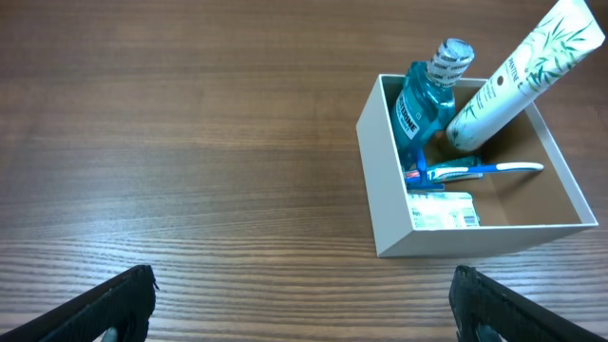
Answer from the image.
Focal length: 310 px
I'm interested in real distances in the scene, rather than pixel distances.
distance from pixel (211, 291) to pixel (237, 152)	6.7 inches
Euclidean pixel (104, 129)–pixel (336, 142)	11.9 inches
point-to-point distance pixel (236, 51)–pixel (126, 115)	7.4 inches
pixel (236, 51) depth value	19.1 inches
